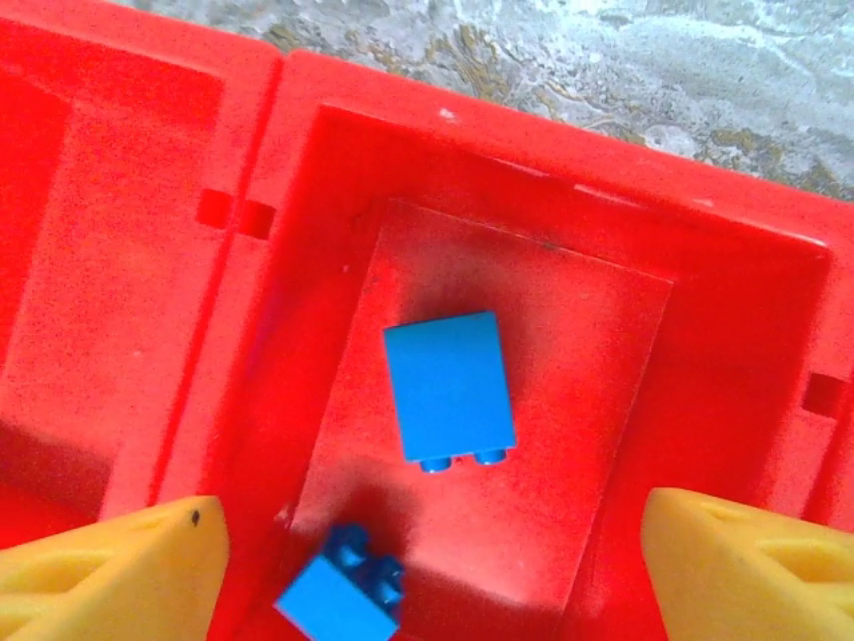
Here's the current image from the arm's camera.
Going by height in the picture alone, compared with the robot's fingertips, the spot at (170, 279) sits higher.
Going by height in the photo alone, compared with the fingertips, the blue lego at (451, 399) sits higher.
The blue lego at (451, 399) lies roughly 5 centimeters from the fingertips.
